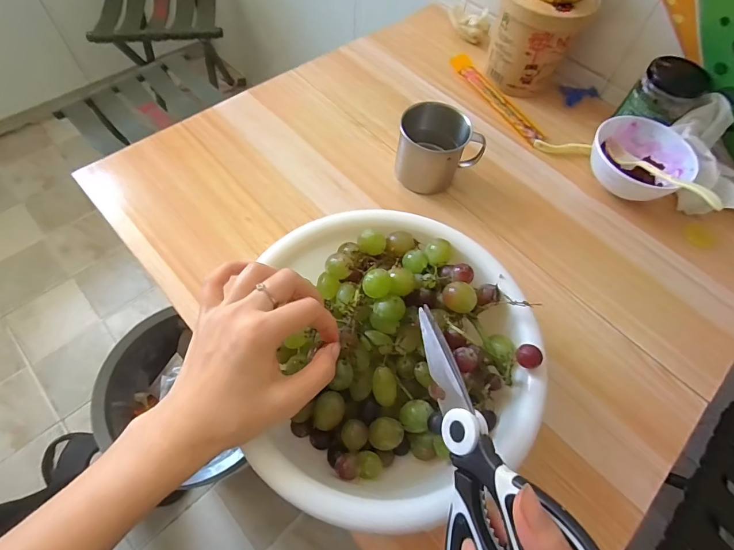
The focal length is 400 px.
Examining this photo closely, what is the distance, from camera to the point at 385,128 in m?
0.50

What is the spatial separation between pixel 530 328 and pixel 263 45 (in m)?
1.31

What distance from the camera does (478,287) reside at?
0.32 m

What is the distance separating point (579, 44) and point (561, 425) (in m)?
0.51

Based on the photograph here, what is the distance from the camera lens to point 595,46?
535 millimetres

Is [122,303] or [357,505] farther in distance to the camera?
[122,303]

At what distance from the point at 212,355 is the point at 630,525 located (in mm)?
334

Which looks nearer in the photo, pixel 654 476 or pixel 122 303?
pixel 654 476

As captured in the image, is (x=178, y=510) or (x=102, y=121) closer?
(x=178, y=510)

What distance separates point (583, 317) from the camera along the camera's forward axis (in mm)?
397

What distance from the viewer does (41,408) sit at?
0.80m

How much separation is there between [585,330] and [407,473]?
22.9 centimetres

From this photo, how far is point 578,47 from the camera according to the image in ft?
1.80

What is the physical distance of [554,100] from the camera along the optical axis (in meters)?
0.55

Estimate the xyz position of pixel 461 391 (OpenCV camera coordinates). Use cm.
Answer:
(5.5, 6.9, 23.5)

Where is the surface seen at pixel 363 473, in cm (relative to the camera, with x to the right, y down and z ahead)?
(-0.2, 14.1, 28.3)

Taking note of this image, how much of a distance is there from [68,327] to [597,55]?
113.5cm

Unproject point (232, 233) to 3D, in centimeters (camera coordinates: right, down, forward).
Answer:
(-13.7, -4.3, 40.8)

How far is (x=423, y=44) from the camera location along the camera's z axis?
1.958 ft

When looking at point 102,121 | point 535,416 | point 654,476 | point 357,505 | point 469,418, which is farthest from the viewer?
point 102,121

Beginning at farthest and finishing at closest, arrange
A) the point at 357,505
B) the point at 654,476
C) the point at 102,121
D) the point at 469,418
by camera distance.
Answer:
the point at 102,121, the point at 654,476, the point at 357,505, the point at 469,418

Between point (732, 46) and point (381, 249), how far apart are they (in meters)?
0.43

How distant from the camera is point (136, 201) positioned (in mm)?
412
